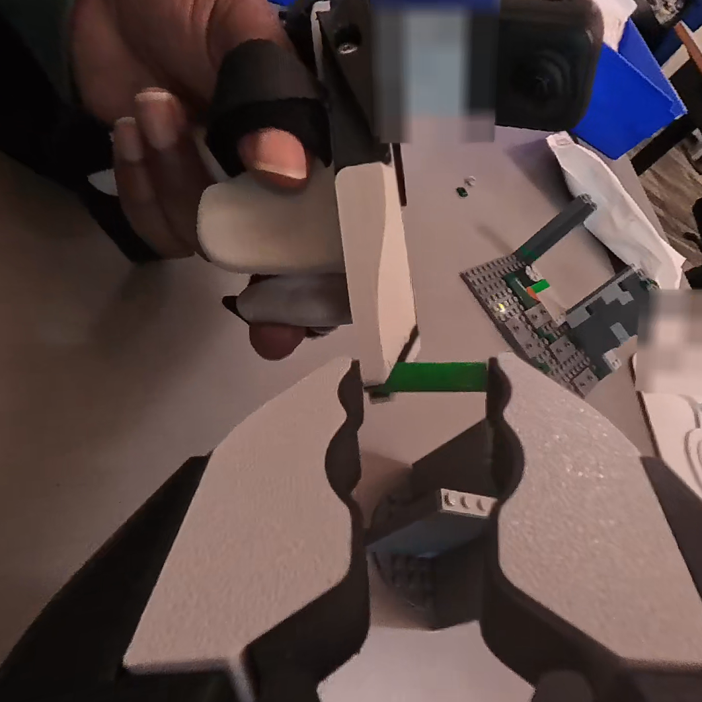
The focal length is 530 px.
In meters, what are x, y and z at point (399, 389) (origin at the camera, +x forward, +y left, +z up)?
(0.139, -0.014, -0.011)

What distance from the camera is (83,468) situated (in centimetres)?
20.3

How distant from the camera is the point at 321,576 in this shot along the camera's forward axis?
71 mm

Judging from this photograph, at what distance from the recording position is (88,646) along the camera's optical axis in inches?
2.59

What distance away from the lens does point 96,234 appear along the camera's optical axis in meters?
0.259

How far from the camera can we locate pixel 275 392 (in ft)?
0.849

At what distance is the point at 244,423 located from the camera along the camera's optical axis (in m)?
0.104

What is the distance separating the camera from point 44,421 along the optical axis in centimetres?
20.6

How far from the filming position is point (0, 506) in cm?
18.5

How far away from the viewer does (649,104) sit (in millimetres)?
659

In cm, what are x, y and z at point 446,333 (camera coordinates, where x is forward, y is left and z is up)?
(34.9, -6.6, 0.9)
